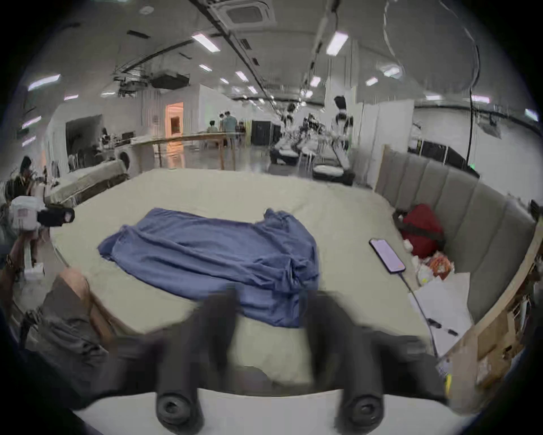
depth from camera for the point at x=359, y=291 -> I'd estimate 32.3 cm.
i need the depth for the point at x=237, y=176 -> 108.8 cm.
Give me the depth of the point at x=374, y=301. -> About 29.5 cm from the camera.
Between the point at x=241, y=334 and the point at x=359, y=291, how far is it? -> Estimated: 27.9 cm.
Find the depth of the point at x=211, y=284. -> Close to 30.9 cm.
camera to the point at x=241, y=334 distance pls -> It's about 23.2 cm away.
the depth at the point at x=396, y=287? -> It's 32.4 cm away.
Range to the point at x=375, y=313? -> Around 26.6 cm.
